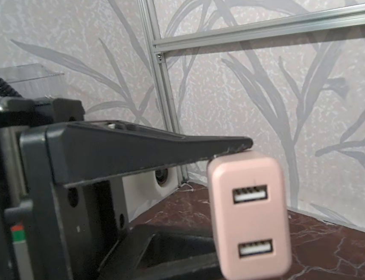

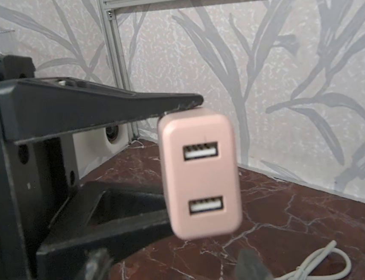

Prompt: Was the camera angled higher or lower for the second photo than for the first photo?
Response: lower

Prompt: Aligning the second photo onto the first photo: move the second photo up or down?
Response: down

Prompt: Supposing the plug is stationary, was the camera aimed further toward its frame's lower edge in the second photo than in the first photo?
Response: yes

